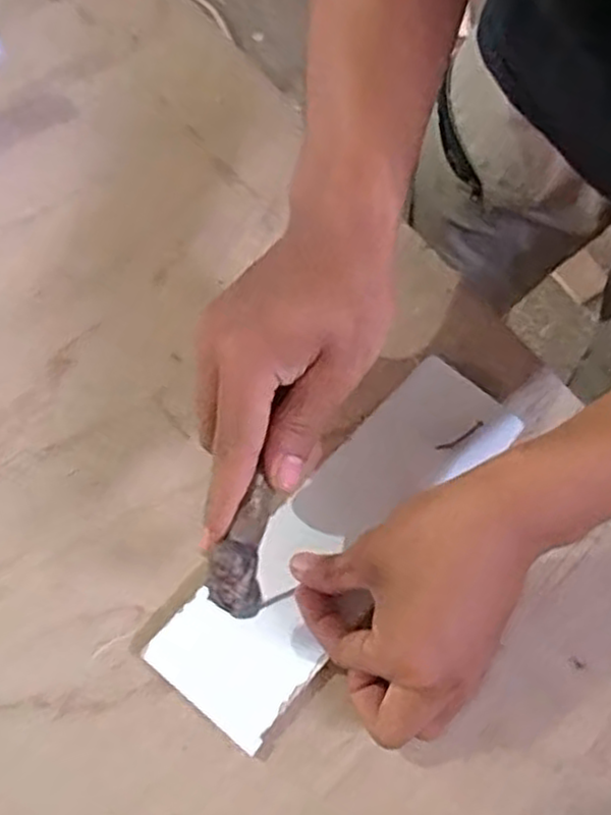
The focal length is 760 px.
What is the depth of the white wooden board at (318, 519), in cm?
42.2
